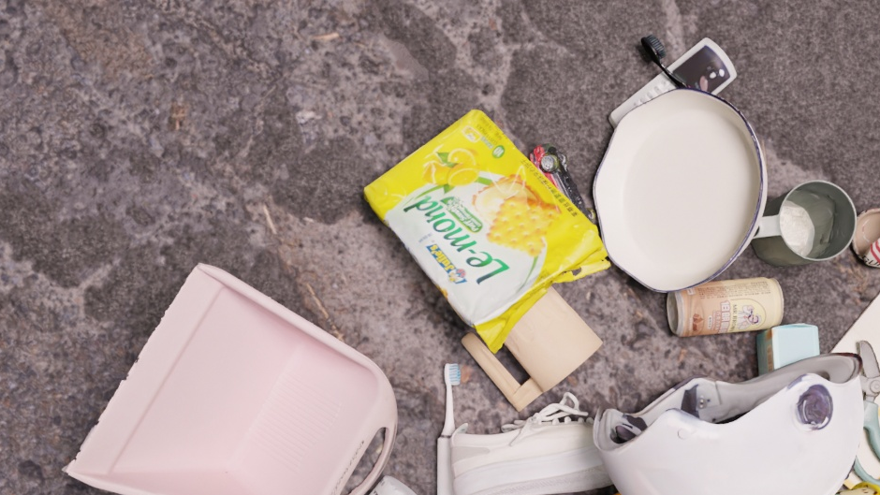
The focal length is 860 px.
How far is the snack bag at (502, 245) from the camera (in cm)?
88.2
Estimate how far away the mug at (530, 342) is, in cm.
92.6
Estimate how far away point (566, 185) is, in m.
0.914
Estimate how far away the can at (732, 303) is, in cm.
94.6
